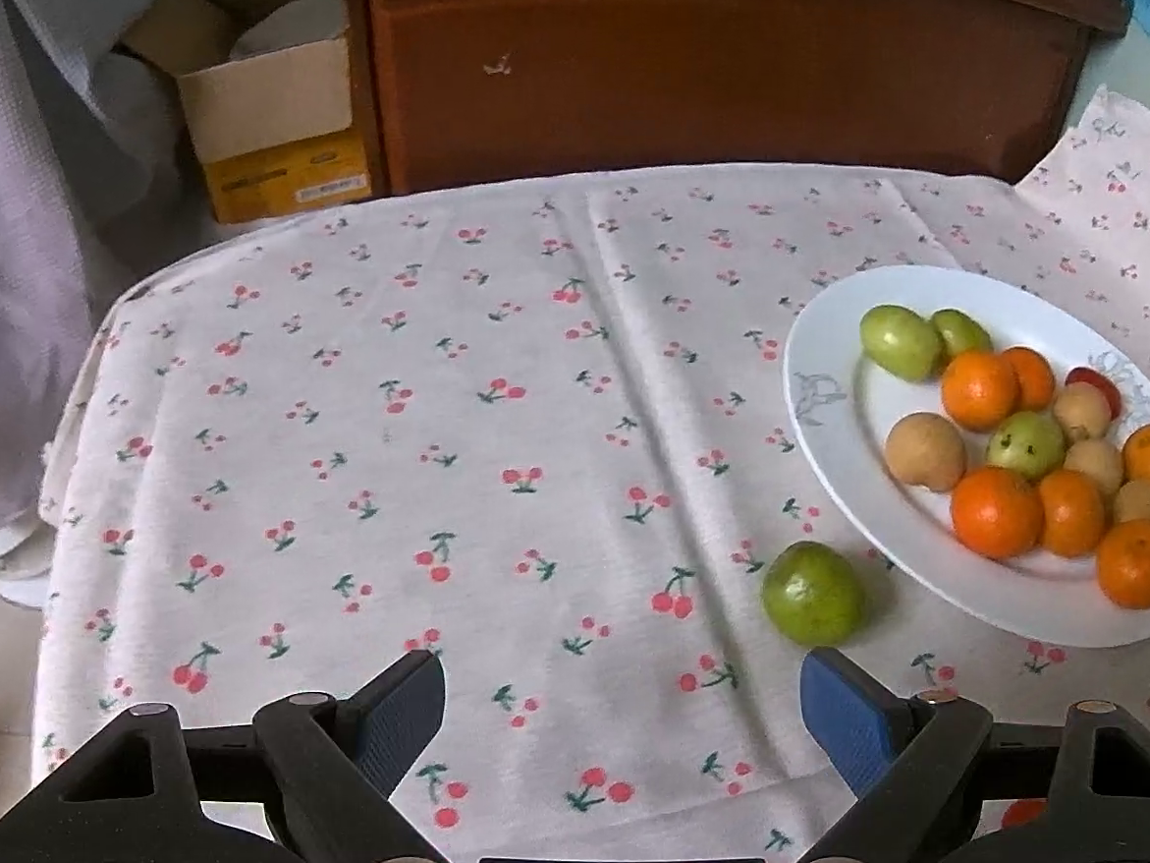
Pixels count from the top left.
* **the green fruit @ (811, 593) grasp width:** 32 mm
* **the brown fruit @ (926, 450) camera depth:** 236 mm
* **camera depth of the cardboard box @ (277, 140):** 428 mm
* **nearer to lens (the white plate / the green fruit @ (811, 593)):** the green fruit
